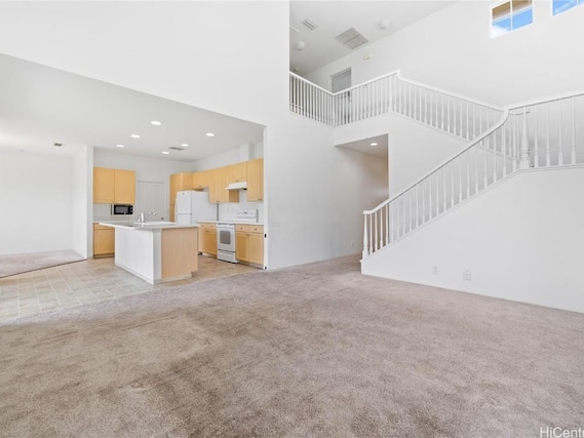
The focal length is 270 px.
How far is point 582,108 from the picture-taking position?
14.8 ft

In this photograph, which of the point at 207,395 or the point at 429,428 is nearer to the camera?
the point at 429,428

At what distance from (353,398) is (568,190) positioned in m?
3.55

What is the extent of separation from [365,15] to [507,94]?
3647mm

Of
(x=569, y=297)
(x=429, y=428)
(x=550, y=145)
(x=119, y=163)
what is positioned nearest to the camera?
(x=429, y=428)

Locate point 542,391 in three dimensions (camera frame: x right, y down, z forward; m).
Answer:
(1.57, 1.08, 1.67)

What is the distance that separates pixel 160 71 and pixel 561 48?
673cm

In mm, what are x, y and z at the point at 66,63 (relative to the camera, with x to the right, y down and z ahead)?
(-2609, -1805, 3154)

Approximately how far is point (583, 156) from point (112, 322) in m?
7.16

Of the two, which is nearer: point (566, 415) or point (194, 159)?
point (566, 415)

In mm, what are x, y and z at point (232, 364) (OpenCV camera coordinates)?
(-440, 1081, 2006)

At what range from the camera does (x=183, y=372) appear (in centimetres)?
190

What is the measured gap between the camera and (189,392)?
1.69 metres

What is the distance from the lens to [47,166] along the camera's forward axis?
7.72 metres

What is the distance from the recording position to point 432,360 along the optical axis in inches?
80.2

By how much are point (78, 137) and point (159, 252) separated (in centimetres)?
380

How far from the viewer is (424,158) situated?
519cm

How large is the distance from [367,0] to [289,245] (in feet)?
18.6

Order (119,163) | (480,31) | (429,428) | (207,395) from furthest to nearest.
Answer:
(119,163) → (480,31) → (207,395) → (429,428)

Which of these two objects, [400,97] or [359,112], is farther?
[359,112]

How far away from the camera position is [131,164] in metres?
7.91

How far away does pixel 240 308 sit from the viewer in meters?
3.22

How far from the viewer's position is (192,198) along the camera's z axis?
7.50m
